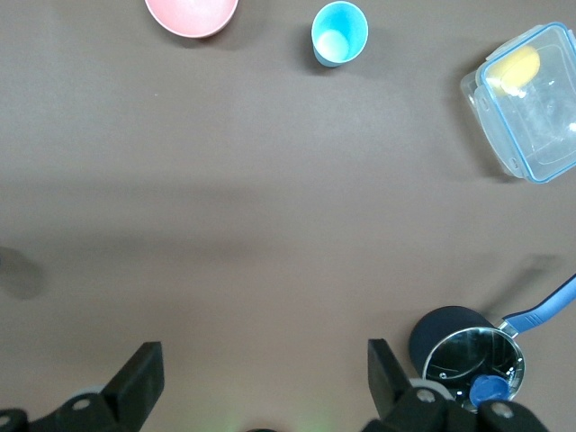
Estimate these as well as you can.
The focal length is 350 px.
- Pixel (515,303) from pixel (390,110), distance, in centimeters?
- 42.5 cm
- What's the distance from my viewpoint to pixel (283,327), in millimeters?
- 641 mm
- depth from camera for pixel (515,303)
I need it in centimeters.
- 63.7 cm
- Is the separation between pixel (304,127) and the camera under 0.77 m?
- yes
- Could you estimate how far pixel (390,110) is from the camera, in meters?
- 0.563 m
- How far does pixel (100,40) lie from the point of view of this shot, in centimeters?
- 53.5 cm
